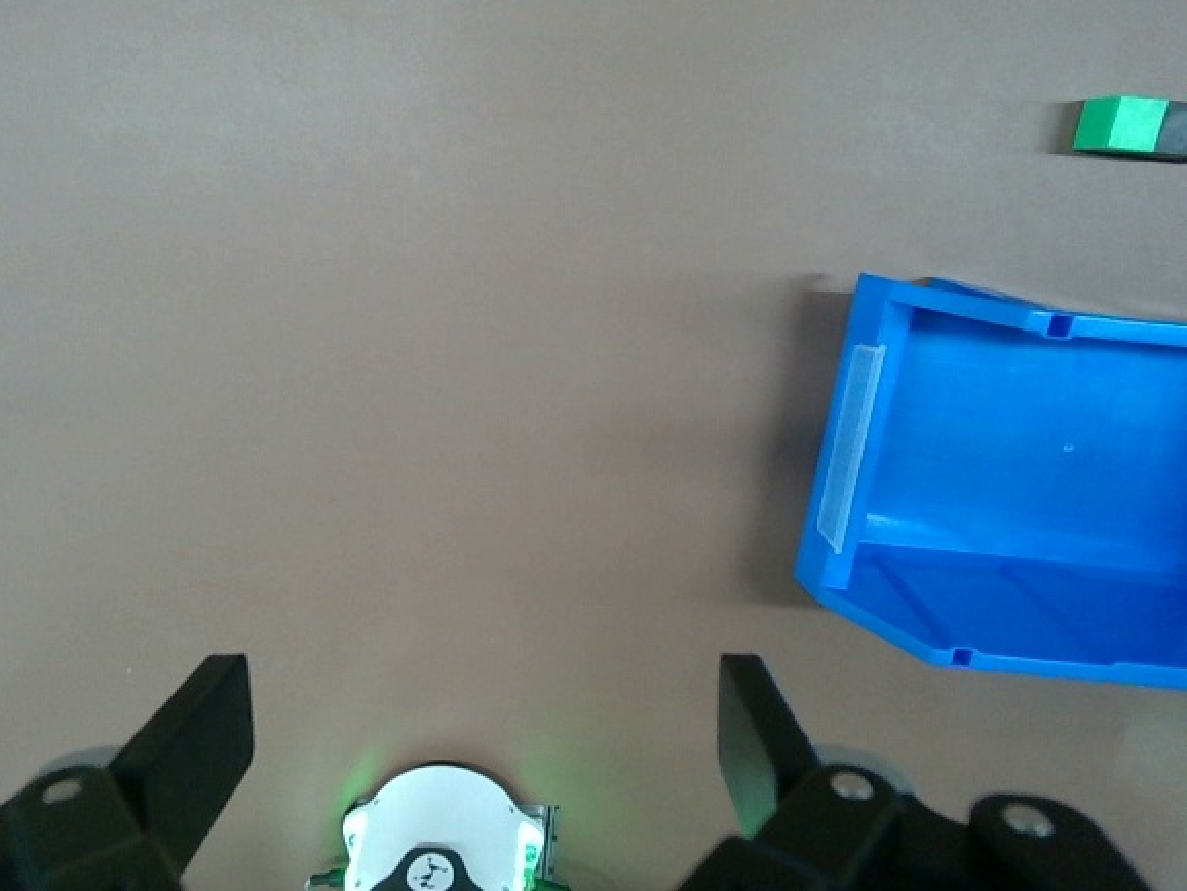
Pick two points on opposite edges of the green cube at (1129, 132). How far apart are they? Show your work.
Physical size ~ 3.8 cm
Opposite edges: (1127, 156), (1133, 96)
Apparent size = sqrt((1133 - 1127)**2 + (156 - 96)**2) = 60 px
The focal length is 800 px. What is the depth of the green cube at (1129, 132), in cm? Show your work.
Distance from the camera = focal length * physical size / apparent size = 800 * 3.8 / 60 = 50.7 cm
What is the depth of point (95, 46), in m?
0.574
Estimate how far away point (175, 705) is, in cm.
13.0
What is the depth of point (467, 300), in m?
0.618
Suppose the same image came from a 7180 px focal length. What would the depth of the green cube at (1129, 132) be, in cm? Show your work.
Distance from the camera = focal length * physical size / apparent size = 7180 * 3.8 / 60 = 454.7 cm
